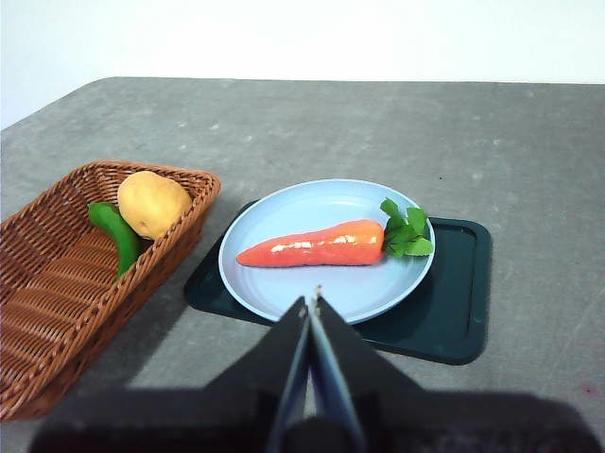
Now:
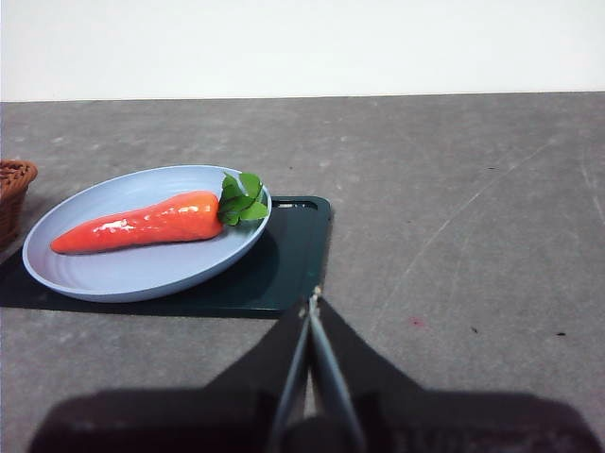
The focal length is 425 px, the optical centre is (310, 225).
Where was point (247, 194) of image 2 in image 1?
[410, 226]
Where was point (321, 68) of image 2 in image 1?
[472, 52]
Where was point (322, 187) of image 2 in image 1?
[477, 207]
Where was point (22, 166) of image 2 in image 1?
[208, 180]
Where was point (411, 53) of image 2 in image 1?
[581, 38]
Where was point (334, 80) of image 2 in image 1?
[484, 65]
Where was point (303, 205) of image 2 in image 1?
[461, 231]
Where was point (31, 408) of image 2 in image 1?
hidden
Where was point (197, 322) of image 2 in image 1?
hidden
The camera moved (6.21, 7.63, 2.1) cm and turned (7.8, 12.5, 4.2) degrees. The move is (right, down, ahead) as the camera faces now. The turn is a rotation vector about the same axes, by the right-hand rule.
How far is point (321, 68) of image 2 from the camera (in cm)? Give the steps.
Match in image 1: (472, 52)
Lens distortion: small
Corrected for the turn = (472, 52) rotated by (-7.8, -12.5, -4.2) degrees = (358, 116)
Shift in y = 116 - 68 = 48 px
Pixels from centre = 116 - 225 = -109 px
Depth = (focal length * move down - pixels from centre * move ahead) / shift = (425 * 7.63 - (-109) * 2.1) / 48 = (3242.75 - (-228.9)) / 48 = 3471.65 / 48 = 72.3 cm
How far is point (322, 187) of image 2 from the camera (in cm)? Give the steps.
Match in image 1: (477, 207)
Lens distortion: small
Corrected for the turn = (477, 207) rotated by (-7.8, -12.5, -4.2) degrees = (378, 256)
Shift in y = 256 - 187 = 69 px
Pixels from centre = 256 - 225 = 31 px
Depth = (focal length * move down - pixels from centre * move ahead) / shift = (425 * 7.63 - 31 * 2.1) / 69 = (3242.75 - 65.1) / 69 = 3177.65 / 69 = 46.1 cm
